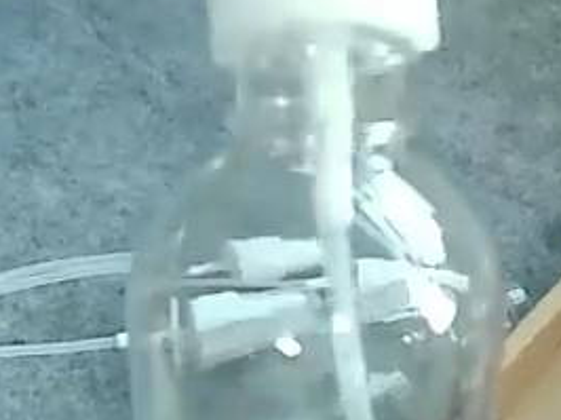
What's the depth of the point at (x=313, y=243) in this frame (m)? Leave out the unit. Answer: 0.11
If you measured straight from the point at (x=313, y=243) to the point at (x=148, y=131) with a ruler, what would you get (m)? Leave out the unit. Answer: 0.23
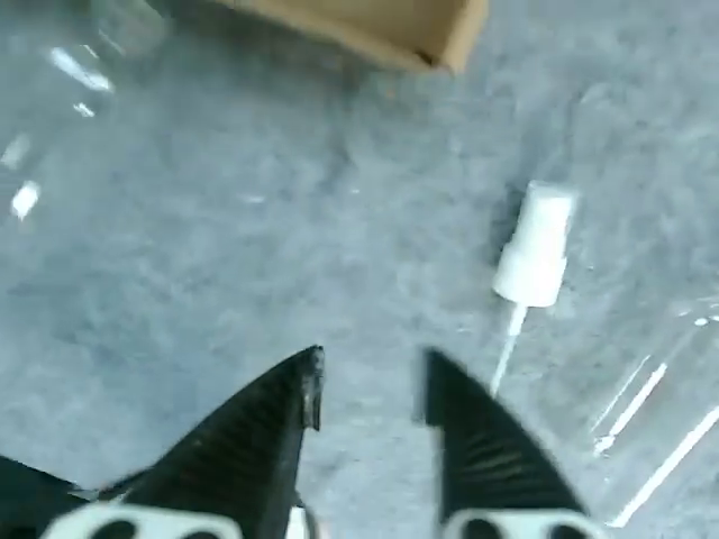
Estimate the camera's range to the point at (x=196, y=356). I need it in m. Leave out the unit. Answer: 0.22
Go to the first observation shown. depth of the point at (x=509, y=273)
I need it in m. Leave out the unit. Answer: 0.30
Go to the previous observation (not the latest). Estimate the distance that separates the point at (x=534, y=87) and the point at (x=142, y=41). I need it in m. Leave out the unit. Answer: 0.15
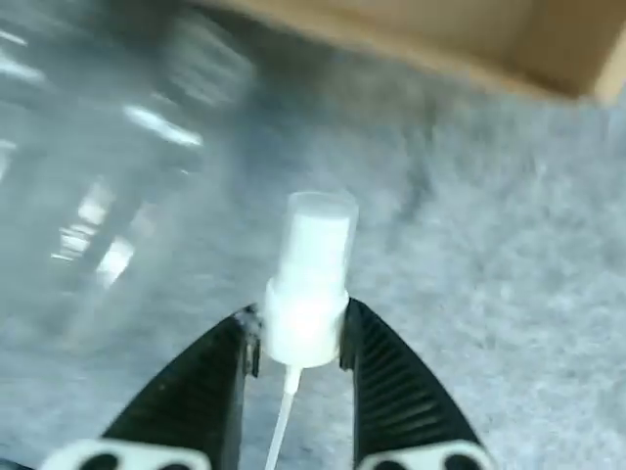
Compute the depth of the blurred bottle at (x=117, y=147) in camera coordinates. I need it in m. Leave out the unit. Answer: 0.15
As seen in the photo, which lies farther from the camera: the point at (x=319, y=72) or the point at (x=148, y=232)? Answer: point at (x=148, y=232)
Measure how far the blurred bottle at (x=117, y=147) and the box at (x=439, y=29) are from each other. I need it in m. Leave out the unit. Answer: 0.11
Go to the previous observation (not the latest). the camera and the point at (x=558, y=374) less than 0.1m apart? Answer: No
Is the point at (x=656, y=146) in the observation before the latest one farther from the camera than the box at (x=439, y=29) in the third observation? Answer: Yes
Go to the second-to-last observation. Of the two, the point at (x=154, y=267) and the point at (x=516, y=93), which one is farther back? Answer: point at (x=154, y=267)
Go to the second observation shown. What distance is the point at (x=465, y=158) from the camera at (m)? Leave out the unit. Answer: 0.18
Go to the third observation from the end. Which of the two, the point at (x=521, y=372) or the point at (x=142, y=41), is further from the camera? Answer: point at (x=142, y=41)
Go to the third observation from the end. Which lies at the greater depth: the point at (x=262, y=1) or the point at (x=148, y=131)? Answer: point at (x=148, y=131)
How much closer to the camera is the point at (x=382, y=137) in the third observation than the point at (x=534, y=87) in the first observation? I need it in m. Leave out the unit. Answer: 0.22
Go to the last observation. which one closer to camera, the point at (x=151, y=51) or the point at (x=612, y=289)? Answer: point at (x=151, y=51)
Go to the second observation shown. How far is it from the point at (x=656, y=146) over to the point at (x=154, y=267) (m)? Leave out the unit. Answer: 0.19
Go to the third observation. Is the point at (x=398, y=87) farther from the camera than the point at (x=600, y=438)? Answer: No
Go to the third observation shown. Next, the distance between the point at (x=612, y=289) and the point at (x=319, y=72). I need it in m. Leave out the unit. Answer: 0.14
